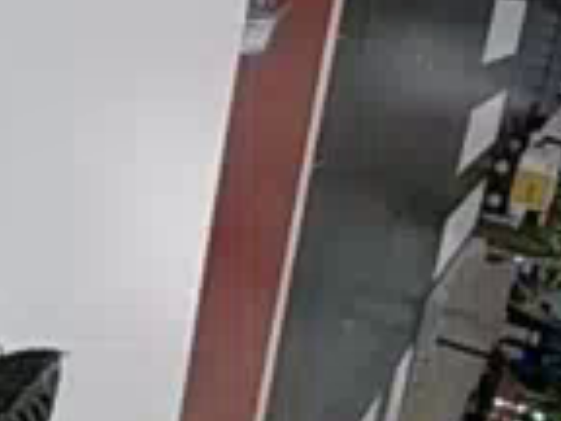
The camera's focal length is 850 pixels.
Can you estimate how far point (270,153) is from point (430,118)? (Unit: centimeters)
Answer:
241.9 cm
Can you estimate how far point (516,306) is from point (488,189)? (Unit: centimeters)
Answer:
226.7 cm
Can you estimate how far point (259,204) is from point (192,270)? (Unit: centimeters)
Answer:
240.5 cm
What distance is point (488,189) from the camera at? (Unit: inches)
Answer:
345.1 in
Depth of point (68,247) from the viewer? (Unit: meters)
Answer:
0.438 m
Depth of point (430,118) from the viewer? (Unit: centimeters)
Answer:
513.4 cm
